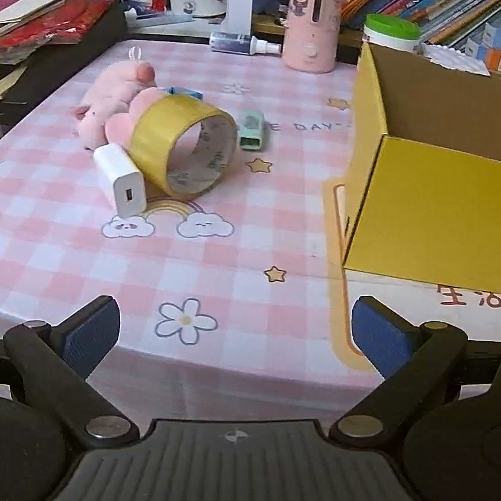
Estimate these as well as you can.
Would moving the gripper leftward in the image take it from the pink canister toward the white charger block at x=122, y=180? yes
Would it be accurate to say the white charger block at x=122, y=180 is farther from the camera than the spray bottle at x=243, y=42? no
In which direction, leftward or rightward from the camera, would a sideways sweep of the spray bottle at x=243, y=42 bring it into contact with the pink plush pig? leftward
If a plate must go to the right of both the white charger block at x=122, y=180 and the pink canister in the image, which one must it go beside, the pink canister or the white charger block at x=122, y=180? the pink canister
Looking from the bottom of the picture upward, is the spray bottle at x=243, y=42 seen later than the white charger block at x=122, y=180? yes
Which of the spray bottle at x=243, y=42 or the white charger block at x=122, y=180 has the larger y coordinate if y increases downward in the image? the white charger block
